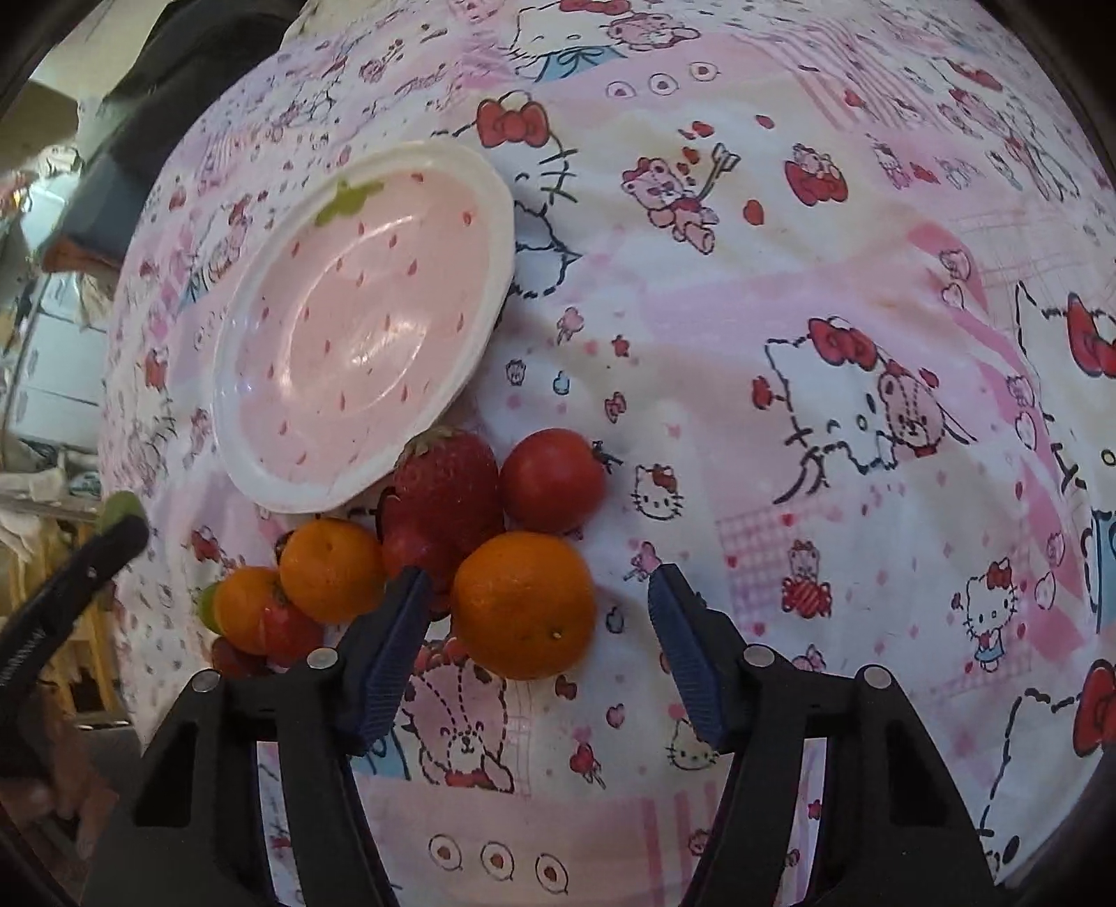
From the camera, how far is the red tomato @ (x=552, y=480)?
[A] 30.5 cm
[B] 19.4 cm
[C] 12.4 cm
C
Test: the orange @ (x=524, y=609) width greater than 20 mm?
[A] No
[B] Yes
B
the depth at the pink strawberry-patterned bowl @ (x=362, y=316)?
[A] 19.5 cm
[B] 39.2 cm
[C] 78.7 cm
A
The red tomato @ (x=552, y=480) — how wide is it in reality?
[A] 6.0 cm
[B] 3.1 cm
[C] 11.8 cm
B
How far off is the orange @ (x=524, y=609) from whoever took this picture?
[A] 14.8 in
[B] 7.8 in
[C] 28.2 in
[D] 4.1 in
D
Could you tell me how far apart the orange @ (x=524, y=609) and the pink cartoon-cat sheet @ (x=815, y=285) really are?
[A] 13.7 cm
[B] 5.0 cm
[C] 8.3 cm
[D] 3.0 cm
A
